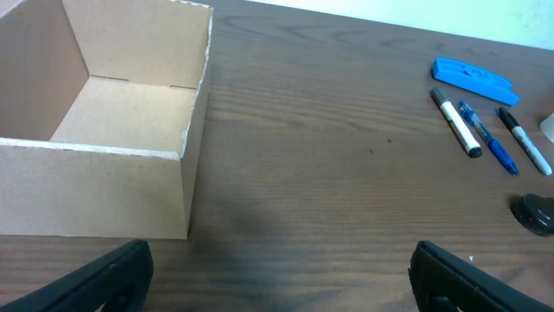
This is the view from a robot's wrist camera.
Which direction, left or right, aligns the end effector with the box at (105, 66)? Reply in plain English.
In the photo, the box at (105, 66) is found to the left of the gripper.
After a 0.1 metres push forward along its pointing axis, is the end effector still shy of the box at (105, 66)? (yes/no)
yes
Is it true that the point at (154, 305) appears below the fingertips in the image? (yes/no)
Yes.
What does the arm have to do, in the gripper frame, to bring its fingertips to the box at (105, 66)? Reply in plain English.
The fingertips will meet the box at (105, 66) after a gripper-frame move of 0.189 metres to the left, 0.027 metres up and 0.244 metres forward.
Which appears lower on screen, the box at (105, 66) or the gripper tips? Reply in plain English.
The gripper tips are lower in the camera image.
